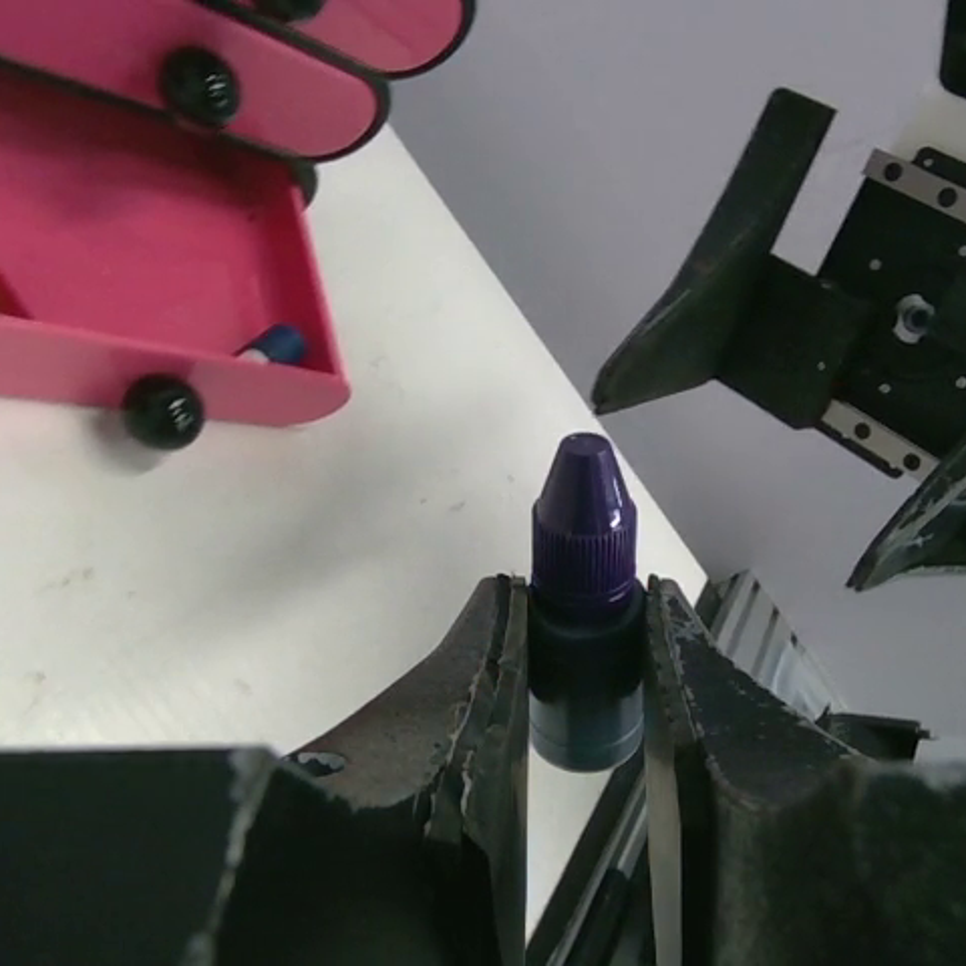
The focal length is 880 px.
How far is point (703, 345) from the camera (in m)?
0.301
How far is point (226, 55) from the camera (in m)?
0.341
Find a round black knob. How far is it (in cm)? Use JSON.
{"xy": [159, 403], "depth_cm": 32.8}
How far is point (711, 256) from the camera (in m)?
0.280
